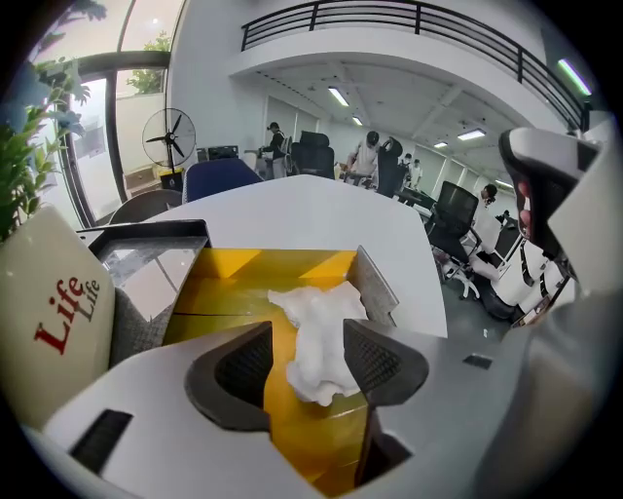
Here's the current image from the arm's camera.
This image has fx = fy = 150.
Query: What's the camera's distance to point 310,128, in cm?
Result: It's about 448.2 centimeters away.
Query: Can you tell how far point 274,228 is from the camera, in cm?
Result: Close to 27.8 centimeters.
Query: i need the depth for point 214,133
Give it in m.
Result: Roughly 2.157 meters from the viewpoint.
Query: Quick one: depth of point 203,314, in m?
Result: The camera is 0.124 meters from point 203,314.
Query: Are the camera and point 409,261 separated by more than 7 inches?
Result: Yes
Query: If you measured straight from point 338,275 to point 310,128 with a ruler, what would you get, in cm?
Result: Just about 621.8 centimeters.
